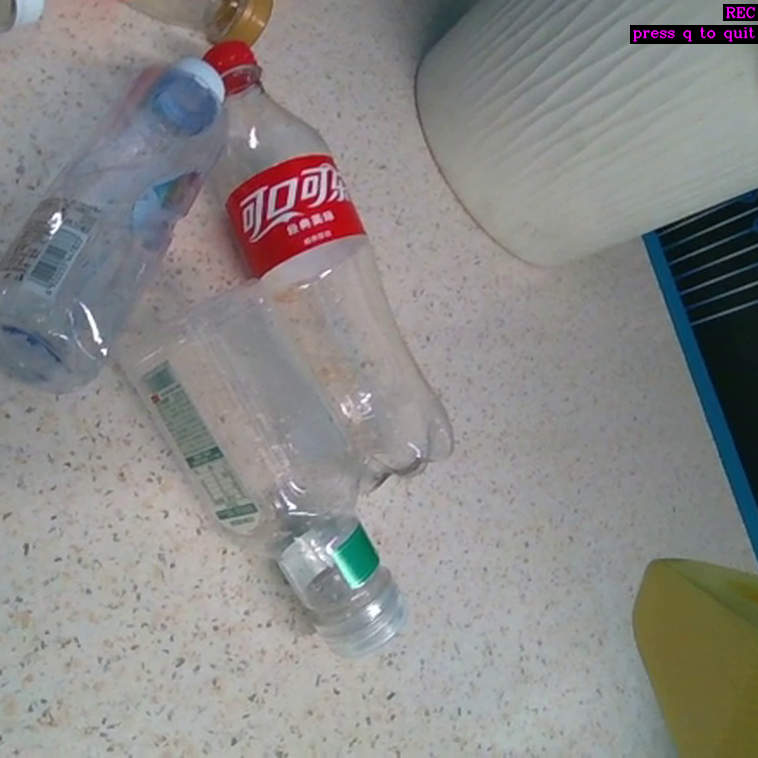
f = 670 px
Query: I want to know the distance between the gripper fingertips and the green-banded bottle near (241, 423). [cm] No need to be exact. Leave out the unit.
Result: 17
